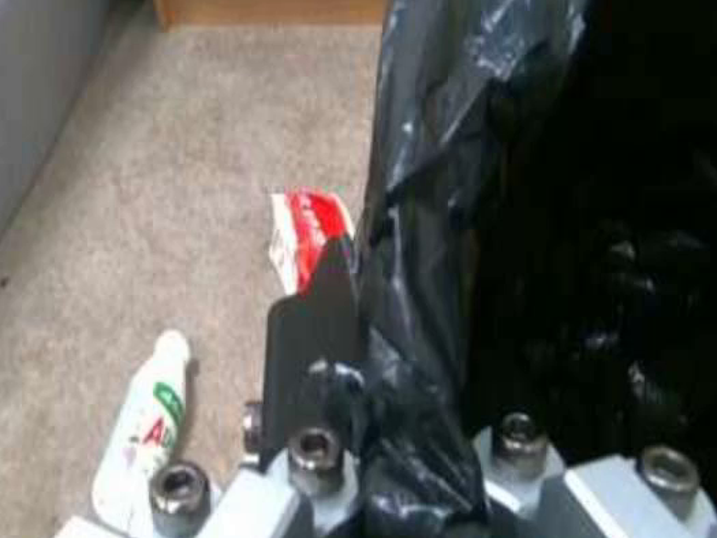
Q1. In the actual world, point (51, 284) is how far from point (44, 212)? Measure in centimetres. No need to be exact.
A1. around 10 cm

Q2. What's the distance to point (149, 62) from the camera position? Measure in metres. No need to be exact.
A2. around 0.91 m

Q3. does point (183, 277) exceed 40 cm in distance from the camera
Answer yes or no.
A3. yes

